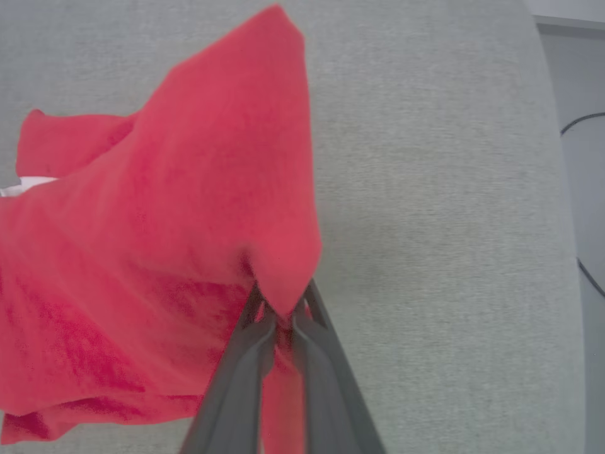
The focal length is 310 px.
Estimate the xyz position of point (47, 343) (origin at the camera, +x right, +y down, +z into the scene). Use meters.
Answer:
(-0.135, 0.063, 0.153)

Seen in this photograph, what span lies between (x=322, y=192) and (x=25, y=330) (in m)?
0.20

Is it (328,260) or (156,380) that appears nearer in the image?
(156,380)

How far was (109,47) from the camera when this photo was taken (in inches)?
9.08

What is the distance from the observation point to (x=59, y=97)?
0.21 m

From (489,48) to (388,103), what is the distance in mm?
112

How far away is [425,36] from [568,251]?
0.663 feet

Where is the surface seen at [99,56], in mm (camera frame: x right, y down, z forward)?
(-159, -134, 227)

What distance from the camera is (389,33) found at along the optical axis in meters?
0.27

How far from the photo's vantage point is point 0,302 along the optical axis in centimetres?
15.2

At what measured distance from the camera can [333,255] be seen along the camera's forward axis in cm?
21.5

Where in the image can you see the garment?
[138, 272]

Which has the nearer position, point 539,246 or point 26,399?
point 26,399

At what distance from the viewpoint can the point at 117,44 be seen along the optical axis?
0.23m

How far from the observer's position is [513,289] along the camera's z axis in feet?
0.75

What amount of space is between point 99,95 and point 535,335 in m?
0.35

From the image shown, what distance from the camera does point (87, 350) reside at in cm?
15.4
